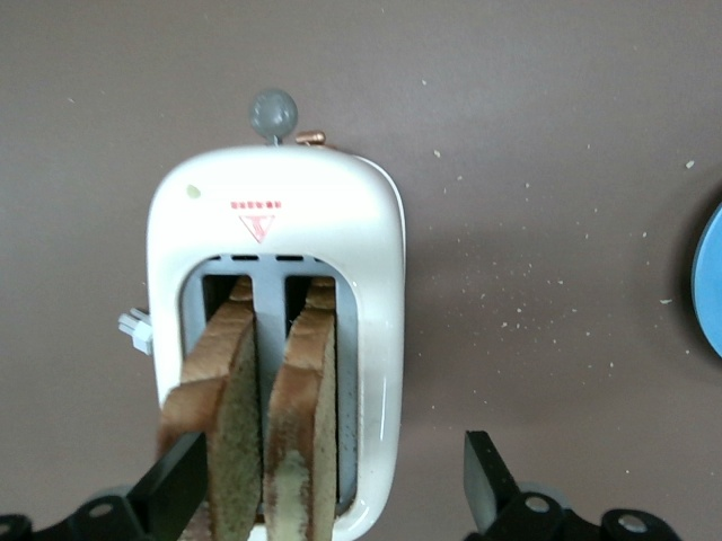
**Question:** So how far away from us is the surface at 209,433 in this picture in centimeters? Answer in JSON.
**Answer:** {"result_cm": 15.7}

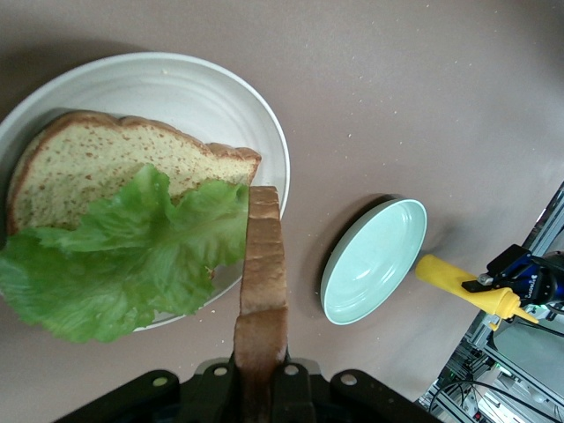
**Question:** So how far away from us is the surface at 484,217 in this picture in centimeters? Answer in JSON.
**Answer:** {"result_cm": 73.6}

